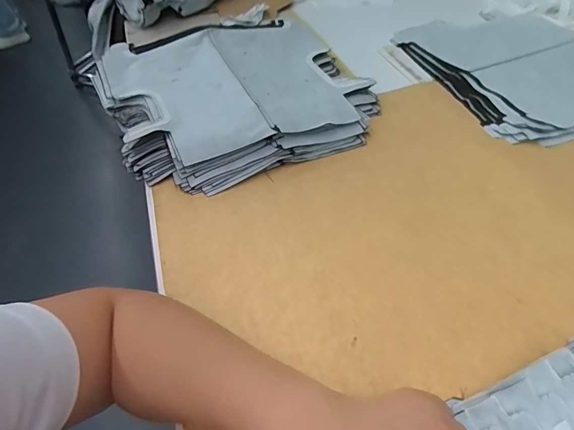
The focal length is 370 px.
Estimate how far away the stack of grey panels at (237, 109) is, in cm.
57.8
